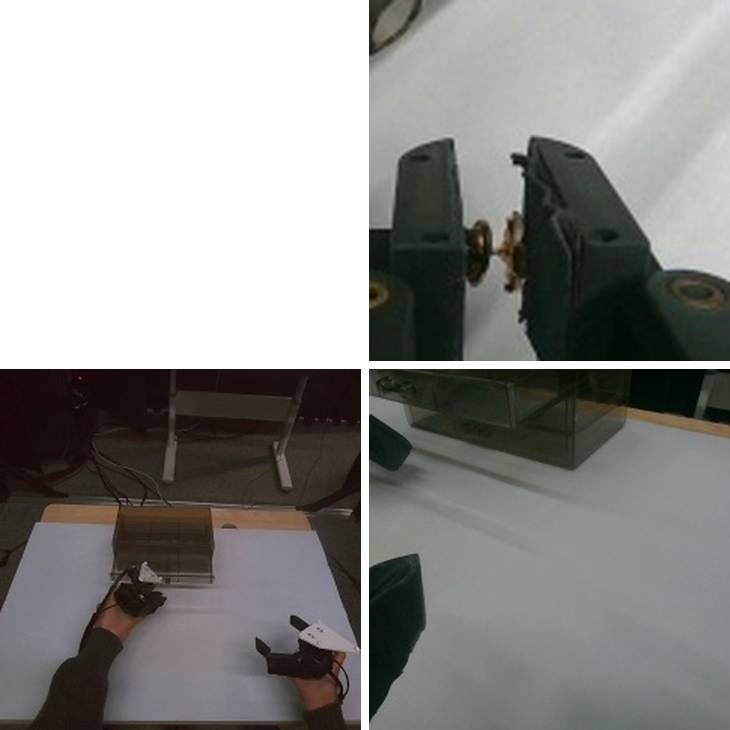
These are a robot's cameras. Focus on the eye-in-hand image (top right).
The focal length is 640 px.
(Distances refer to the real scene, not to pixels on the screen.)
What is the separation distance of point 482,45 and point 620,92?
34 millimetres

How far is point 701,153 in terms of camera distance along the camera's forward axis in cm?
14.9

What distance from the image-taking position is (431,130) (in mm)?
138

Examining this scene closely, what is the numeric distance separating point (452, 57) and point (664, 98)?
4.9 cm

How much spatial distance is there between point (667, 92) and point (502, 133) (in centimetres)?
4.0

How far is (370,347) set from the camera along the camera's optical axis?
0.060 m

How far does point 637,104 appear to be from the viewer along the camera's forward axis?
15.1 centimetres

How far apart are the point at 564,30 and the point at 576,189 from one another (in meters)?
0.077

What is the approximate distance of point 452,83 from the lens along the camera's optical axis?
0.143 m

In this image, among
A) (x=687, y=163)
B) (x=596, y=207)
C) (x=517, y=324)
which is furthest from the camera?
(x=687, y=163)

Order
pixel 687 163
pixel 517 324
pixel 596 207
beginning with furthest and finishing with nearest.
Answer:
pixel 687 163 > pixel 517 324 > pixel 596 207

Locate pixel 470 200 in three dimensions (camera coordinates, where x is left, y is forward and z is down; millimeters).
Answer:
(16, 129, 4)

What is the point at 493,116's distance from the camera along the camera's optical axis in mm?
142

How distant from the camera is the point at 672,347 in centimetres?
6.6

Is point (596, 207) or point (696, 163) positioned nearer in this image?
point (596, 207)

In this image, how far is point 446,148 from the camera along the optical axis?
102mm

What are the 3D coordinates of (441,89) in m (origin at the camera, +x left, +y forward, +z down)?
(0.025, 0.142, -0.021)

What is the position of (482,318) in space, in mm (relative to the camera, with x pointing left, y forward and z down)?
(13, 124, 27)

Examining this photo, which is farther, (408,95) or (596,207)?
(408,95)

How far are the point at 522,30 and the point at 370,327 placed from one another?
104 millimetres

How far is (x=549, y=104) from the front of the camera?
14.6cm

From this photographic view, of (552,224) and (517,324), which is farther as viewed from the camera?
(517,324)
